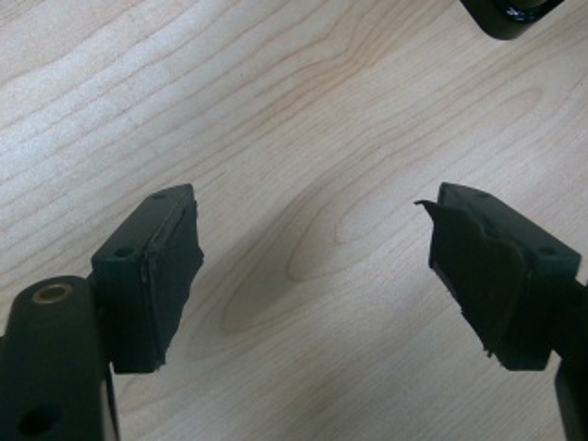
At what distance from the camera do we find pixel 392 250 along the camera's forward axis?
15.3 centimetres

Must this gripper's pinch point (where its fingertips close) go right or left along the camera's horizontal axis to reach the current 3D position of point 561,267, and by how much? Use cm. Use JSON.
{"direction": "right", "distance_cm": 4.4}

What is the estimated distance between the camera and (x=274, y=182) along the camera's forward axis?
14.8 centimetres

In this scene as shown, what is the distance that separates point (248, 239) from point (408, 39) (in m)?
0.100

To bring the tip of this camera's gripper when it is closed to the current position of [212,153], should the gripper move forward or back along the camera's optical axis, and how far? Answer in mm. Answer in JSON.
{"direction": "forward", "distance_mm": 38}

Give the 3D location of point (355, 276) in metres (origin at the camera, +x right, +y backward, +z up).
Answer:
(0.023, -0.151, -0.021)

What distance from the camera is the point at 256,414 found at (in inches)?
5.68

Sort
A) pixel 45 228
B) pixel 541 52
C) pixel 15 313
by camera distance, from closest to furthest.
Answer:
pixel 15 313 → pixel 45 228 → pixel 541 52

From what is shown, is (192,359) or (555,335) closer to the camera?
(555,335)

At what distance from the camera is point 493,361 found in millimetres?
156

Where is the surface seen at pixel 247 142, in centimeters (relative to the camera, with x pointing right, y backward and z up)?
(-1.7, -14.7, 2.9)

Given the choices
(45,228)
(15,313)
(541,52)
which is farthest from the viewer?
(541,52)

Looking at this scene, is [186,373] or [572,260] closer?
[572,260]

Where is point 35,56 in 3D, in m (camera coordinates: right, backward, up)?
(-0.091, -0.138, 0.058)

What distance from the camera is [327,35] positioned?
0.153m

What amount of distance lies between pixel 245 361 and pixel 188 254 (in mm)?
63

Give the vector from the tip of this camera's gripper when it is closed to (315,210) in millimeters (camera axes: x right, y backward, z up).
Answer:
(5, -42, -1)

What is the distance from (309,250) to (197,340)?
0.052 meters

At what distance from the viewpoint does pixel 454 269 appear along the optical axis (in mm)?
96

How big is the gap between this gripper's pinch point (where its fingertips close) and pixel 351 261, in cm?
5.1

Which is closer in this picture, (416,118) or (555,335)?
(555,335)

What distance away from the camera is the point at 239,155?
147 millimetres

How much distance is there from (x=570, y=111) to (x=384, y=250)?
9.8 centimetres

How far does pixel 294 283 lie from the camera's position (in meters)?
0.148

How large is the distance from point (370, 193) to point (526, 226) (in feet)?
0.244

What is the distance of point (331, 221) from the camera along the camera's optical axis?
0.150 metres
